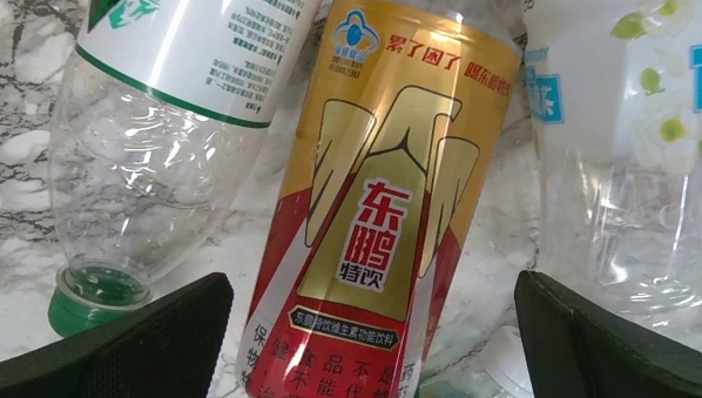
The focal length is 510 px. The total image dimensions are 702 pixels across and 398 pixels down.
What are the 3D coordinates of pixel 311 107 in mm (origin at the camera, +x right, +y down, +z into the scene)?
(-12, -28, 163)

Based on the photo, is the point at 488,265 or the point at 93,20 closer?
the point at 93,20

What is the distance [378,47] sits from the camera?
0.480 feet

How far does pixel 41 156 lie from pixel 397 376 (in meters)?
0.170

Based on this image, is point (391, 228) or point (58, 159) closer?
point (391, 228)

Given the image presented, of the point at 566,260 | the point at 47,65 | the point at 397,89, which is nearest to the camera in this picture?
the point at 397,89

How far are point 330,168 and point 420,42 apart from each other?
45 mm

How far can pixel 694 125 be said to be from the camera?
0.147 meters

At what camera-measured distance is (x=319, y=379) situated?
16.8 cm

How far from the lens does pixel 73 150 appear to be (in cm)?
22.1

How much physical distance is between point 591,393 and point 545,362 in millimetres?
27

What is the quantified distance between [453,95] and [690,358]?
9.2 centimetres

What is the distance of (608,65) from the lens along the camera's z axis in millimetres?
147

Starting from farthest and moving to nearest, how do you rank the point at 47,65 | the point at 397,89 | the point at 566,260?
1. the point at 47,65
2. the point at 566,260
3. the point at 397,89

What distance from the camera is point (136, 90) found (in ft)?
0.494

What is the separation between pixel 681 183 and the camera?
5.95 inches

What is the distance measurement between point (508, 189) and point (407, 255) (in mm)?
82

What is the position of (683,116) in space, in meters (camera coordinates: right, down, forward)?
(0.101, -0.025, 0.146)

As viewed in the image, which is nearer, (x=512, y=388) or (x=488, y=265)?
(x=512, y=388)

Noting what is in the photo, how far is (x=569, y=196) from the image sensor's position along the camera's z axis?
0.167m

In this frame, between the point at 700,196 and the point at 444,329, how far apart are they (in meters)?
0.124

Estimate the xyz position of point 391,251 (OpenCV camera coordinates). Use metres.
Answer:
(0.013, 0.016, 0.157)

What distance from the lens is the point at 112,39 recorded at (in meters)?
0.148
